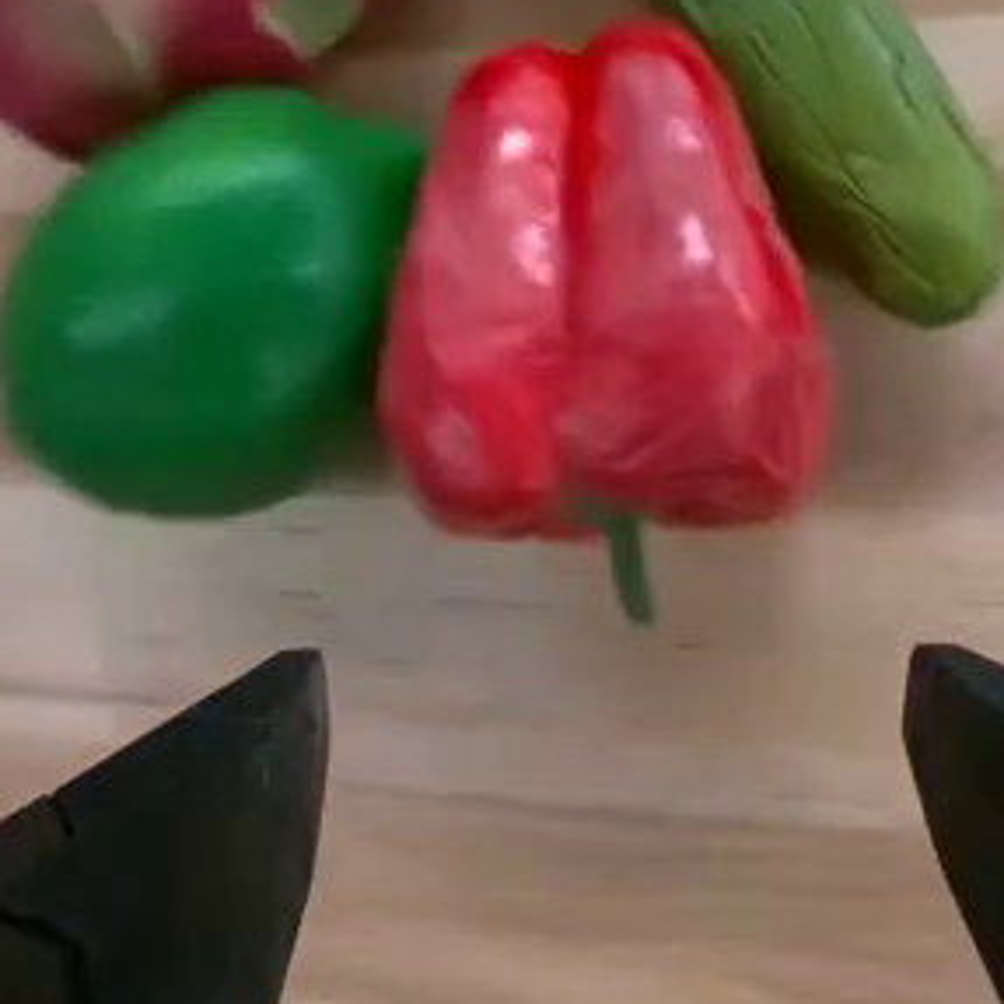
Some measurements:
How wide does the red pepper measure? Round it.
0.06 m
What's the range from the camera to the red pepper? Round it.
0.15 m
